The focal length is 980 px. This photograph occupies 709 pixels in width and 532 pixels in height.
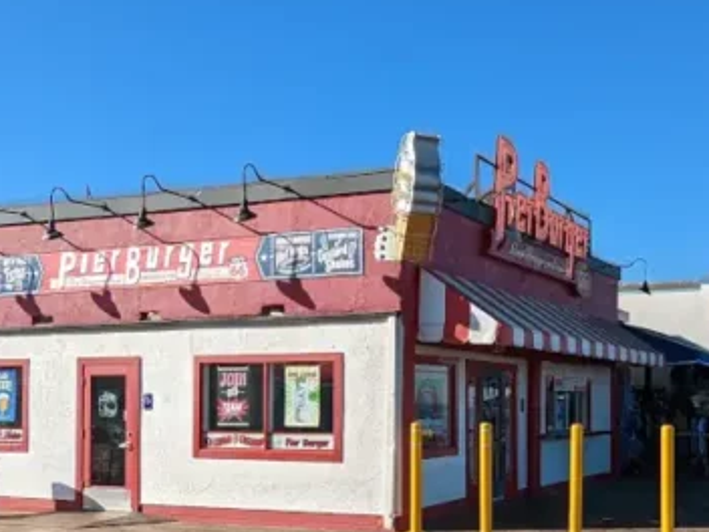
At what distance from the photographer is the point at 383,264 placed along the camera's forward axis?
12181 mm

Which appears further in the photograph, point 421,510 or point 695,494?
point 695,494

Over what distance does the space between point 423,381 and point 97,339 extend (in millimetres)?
4752

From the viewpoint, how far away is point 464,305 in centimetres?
1202

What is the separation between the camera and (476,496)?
13676 millimetres

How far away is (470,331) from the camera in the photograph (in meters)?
11.9

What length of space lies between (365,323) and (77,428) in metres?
4.88

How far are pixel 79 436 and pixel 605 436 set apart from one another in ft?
31.8

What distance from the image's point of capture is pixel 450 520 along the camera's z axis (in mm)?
12711

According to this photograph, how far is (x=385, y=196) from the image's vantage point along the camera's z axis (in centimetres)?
1243

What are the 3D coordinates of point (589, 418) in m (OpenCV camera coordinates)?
(4.48, 2.90, 17.98)

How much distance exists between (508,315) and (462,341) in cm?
74

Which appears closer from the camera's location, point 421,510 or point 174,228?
point 421,510

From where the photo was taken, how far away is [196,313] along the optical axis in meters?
13.6

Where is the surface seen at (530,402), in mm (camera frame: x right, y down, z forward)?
(2897, 2232, 15595)

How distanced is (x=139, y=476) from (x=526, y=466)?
588cm

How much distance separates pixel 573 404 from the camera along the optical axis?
17.2m

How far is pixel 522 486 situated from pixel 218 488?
4920mm

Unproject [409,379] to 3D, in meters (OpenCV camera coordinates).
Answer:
(0.72, 1.42, 12.05)

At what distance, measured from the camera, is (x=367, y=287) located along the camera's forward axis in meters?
12.3

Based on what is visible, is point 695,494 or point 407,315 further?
point 695,494
